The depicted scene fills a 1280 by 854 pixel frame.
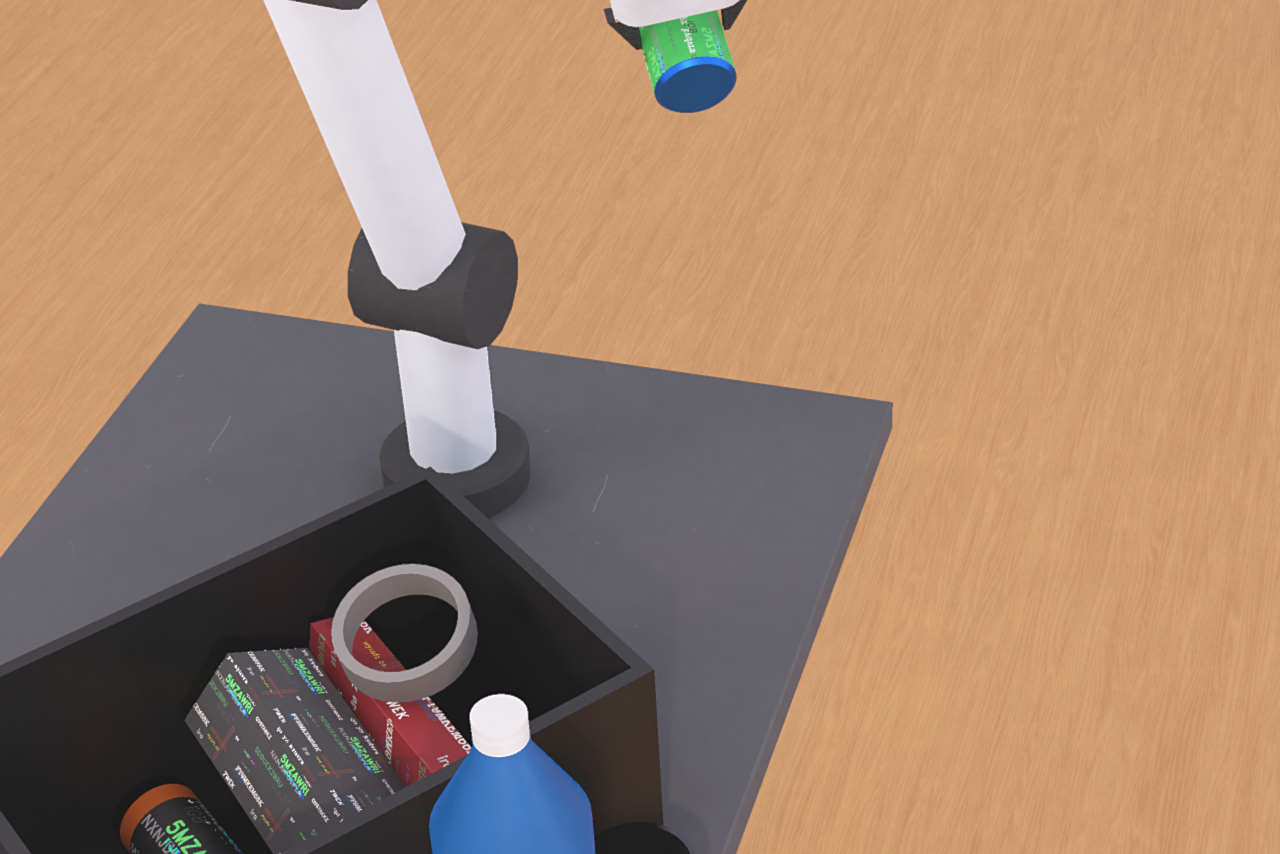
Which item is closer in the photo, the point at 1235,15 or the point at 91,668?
the point at 91,668

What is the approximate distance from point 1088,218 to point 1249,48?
0.629 m

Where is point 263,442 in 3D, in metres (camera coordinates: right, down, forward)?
(-0.306, 0.013, 1.977)

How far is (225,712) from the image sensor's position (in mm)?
1547

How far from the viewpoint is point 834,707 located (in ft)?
9.703

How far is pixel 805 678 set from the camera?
9.844 ft

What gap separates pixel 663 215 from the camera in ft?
12.674

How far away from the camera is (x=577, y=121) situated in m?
4.112

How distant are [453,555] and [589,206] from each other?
7.454ft

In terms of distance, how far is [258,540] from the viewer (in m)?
1.878

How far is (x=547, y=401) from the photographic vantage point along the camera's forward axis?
2.003m

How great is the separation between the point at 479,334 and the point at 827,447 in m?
0.317

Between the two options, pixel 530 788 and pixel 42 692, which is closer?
pixel 530 788

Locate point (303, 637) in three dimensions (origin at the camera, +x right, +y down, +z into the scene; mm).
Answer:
(-229, 143, 1656)

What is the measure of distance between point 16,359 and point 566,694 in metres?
2.232

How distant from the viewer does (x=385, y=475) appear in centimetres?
188.7

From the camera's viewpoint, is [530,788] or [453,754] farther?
[453,754]

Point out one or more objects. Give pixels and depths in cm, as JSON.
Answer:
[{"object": "can", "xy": [688, 62], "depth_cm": 210.0}]
